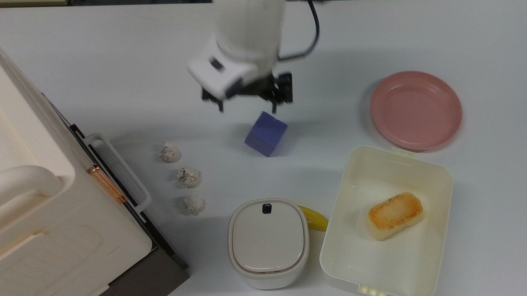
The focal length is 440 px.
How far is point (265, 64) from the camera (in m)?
0.601
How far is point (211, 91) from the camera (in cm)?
58.8
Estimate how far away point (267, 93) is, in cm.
73.9
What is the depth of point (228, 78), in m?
0.583
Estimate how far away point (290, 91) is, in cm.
71.9
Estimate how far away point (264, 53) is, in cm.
57.4
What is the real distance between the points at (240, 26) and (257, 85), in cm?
15.2
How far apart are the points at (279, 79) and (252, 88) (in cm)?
6.4
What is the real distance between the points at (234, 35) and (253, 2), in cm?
6.2
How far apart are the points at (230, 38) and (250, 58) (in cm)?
4.3
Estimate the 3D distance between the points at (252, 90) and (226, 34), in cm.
13.9
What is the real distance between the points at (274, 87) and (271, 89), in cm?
0.9
